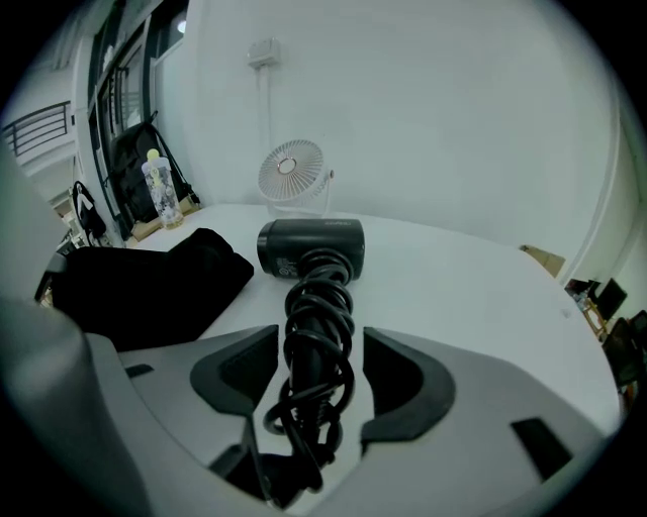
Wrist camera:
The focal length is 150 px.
**Question:** For this image, determine the depth of the surface at (270, 200). In centimetres, please. Round it.
**Answer:** 28 centimetres

**Question:** Tell me the distance from the viewpoint to the surface at (422, 243). In centimetres, please. Round it.
**Answer:** 28 centimetres

**Question:** The surface at (410, 147) and the surface at (295, 271): which is further from the camera?
**Answer:** the surface at (410, 147)

